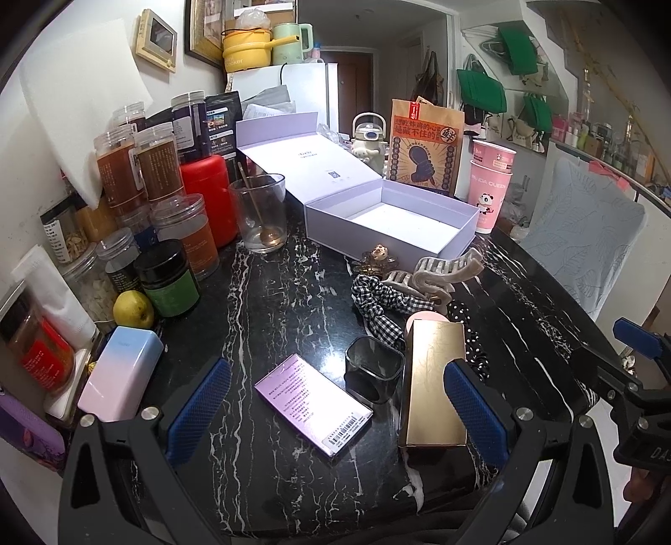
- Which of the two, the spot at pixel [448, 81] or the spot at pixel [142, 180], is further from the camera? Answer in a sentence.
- Between the spot at pixel [448, 81] and the spot at pixel [142, 180], the greater distance from the camera belongs to the spot at pixel [448, 81].
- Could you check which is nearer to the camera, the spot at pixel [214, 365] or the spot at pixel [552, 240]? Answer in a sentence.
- Measured from the camera, the closer of the spot at pixel [214, 365] and the spot at pixel [552, 240] is the spot at pixel [214, 365].
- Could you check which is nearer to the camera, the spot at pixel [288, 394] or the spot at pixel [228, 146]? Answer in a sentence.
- Between the spot at pixel [288, 394] and the spot at pixel [228, 146], the one closer to the camera is the spot at pixel [288, 394].
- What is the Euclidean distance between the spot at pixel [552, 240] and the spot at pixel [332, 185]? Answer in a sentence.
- The estimated distance from the spot at pixel [332, 185] to the spot at pixel [552, 240] is 81.8 cm.
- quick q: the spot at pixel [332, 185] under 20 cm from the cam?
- Nope.
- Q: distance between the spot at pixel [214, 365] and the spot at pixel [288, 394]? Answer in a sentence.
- The spot at pixel [214, 365] and the spot at pixel [288, 394] are 11.3 cm apart.
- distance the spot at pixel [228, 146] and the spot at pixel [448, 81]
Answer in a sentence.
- Between the spot at pixel [228, 146] and the spot at pixel [448, 81], the distance is 200.2 cm.
